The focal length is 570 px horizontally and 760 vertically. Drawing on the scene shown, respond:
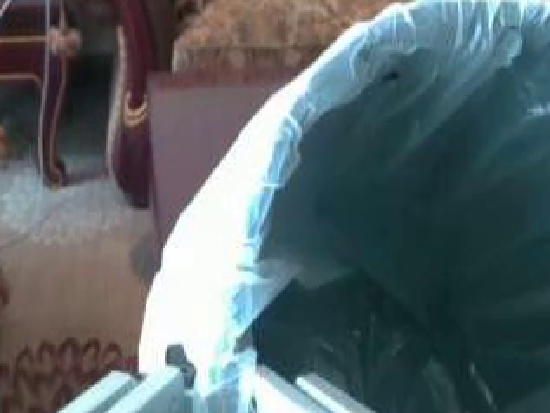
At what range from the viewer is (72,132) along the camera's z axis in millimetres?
2064

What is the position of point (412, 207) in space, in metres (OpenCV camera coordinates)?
(0.061, 0.000, 0.274)

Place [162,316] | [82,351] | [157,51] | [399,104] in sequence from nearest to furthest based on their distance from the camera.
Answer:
[162,316]
[399,104]
[82,351]
[157,51]

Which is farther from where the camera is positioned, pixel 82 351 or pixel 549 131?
pixel 82 351

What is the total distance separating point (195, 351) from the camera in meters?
0.17

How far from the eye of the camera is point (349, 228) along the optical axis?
10.49 inches

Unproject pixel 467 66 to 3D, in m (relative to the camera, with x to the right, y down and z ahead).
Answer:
(0.070, -0.040, 0.224)

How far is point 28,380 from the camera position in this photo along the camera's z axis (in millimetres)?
1256

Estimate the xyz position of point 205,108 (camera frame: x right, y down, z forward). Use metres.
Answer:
(-0.141, -0.148, 1.119)

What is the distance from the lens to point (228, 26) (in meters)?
1.66

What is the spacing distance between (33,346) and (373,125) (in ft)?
4.26

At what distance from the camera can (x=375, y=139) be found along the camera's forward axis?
0.795 feet

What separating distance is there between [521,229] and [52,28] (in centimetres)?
155.2

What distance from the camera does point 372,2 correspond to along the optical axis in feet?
6.13

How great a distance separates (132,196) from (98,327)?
0.46 metres

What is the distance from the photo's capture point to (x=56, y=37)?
156.0 centimetres

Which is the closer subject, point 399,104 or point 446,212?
point 399,104

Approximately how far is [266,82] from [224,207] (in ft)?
3.50

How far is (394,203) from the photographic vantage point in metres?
0.27

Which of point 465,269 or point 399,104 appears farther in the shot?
point 465,269

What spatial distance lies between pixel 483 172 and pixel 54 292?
1.41 m

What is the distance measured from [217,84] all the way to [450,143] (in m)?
1.00

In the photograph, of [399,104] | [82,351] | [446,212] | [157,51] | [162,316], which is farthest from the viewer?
[157,51]
